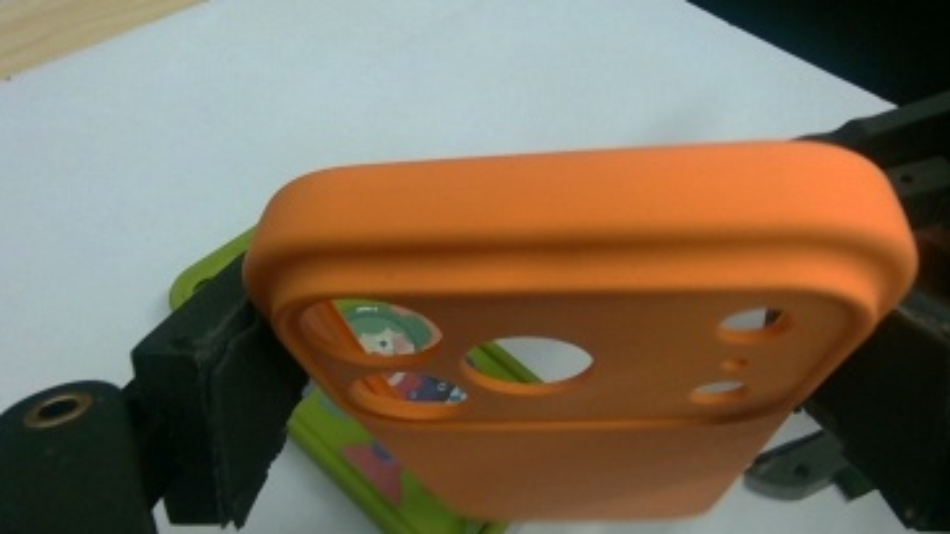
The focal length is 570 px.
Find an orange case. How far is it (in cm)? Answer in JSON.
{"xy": [599, 248], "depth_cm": 5.8}
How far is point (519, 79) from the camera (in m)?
0.352
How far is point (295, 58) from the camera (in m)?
0.324
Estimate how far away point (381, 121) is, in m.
0.306
